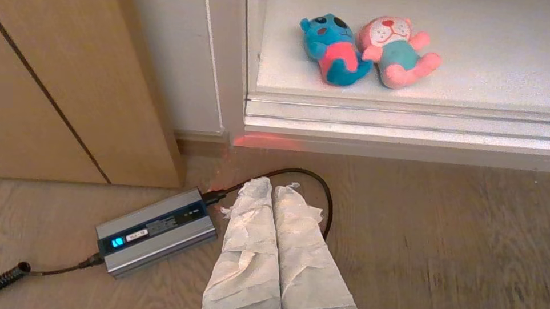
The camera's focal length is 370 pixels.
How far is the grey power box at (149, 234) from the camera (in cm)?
71.1
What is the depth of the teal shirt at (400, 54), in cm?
75.0
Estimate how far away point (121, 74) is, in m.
0.508
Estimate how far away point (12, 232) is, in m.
0.793
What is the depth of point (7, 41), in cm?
47.2
